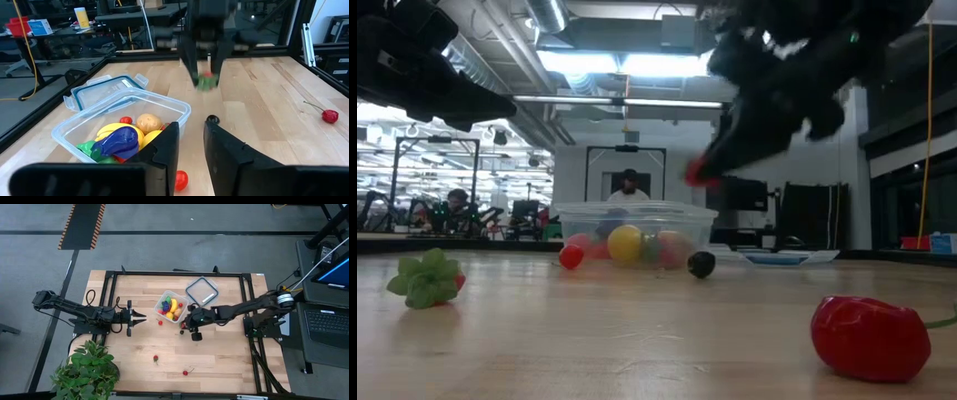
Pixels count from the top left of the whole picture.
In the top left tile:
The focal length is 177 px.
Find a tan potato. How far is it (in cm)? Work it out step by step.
Position in the image: (148, 123)
Edges: (141, 130), (156, 116)
Apparent span = √((156 - 141)² + (130 - 116)²) = 21 px
Physical span ≈ 3.9 cm
Depth = focal length · physical span / apparent span = 177 · 3.9 / 21 = 32.9 cm
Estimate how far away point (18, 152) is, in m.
0.324
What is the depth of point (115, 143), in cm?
25.0
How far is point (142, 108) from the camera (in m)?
0.416
